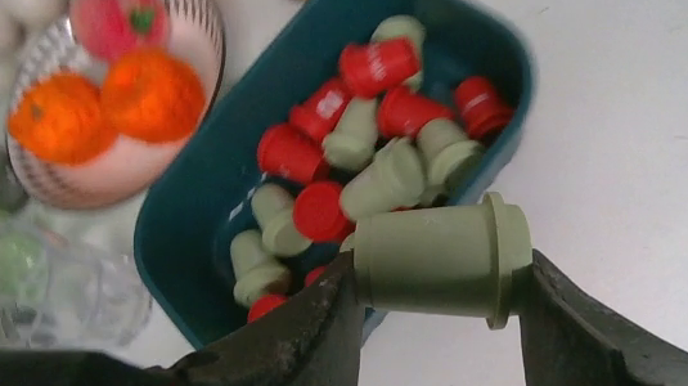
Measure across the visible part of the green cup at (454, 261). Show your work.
Real span ≈ 4.5 cm
Edge pixels: (354, 261), (531, 261)
Span in pixels = 531 − 354 = 177 px
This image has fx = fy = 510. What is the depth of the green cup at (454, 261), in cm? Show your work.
Depth = focal length × real span / span in pixels = 510 × 4.5 / 177 = 13.0 cm
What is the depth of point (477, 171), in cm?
25.3
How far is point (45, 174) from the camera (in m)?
0.39
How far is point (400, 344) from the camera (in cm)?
30.2
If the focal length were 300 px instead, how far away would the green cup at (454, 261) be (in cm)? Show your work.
Depth = focal length × real span / span in pixels = 300 × 4.5 / 177 = 7.6 cm
